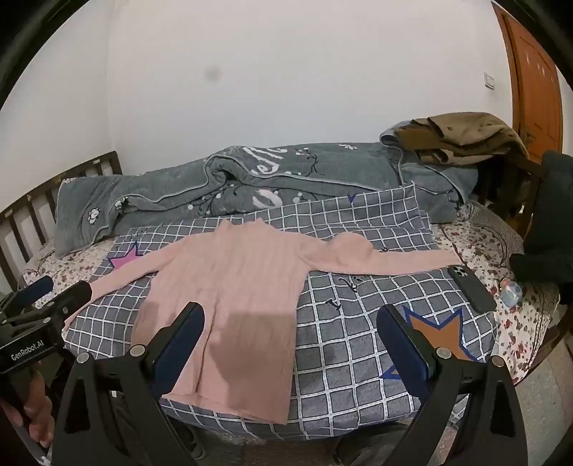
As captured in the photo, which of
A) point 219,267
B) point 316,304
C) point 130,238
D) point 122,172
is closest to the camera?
point 316,304

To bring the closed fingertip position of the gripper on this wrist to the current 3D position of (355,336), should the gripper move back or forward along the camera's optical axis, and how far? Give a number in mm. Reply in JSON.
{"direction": "forward", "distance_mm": 183}

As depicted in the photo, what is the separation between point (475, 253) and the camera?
45.0 centimetres

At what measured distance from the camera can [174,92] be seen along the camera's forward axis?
82.2cm

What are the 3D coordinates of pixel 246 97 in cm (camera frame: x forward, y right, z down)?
(85.2, -20.5, -68.5)

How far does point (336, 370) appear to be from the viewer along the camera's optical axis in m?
0.28

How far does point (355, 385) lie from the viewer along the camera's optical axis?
26.4 cm

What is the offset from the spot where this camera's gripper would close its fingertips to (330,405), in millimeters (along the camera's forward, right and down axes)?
(120, 54, 193)

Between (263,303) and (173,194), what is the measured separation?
0.56m

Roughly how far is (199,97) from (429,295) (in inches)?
47.05

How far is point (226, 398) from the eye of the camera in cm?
25.7

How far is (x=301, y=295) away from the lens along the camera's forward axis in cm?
39.5

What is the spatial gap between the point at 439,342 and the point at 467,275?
208 millimetres

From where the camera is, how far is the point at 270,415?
0.24 m

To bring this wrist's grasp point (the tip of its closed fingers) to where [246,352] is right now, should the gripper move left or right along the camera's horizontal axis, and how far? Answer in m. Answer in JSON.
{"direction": "left", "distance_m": 0.070}

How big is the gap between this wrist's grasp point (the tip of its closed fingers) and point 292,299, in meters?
0.26

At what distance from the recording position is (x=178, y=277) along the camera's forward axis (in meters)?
0.45

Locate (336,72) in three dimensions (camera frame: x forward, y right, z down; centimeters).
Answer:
(76.3, 20.8, -77.7)

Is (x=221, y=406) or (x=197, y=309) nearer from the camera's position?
(x=197, y=309)

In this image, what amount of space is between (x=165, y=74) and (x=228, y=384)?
52.08 inches

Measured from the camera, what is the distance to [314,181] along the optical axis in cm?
67.6

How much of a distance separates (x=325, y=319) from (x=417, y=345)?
0.28m

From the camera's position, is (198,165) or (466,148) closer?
(466,148)

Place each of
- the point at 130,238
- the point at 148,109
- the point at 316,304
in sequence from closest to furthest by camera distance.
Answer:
the point at 316,304
the point at 130,238
the point at 148,109

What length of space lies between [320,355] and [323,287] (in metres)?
0.14

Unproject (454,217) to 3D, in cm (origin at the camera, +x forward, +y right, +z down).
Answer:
(59.6, 55.3, -9.1)

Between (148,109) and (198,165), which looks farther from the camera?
(148,109)
